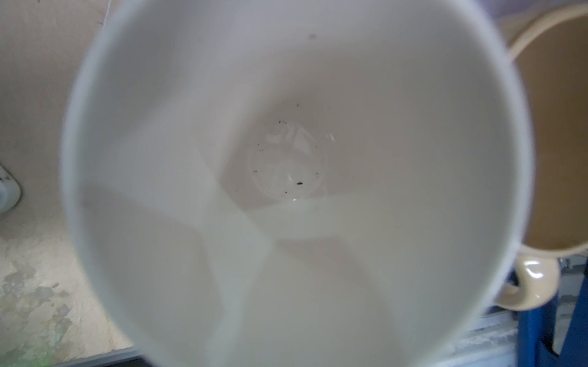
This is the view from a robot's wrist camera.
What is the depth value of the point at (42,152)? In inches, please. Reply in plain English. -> It's about 5.6 inches away.
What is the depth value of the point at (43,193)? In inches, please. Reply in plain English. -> It's about 5.8 inches away.
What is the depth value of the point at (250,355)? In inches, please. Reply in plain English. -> It's about 2.2 inches away.
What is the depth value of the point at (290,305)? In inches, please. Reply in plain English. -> It's about 3.0 inches away.
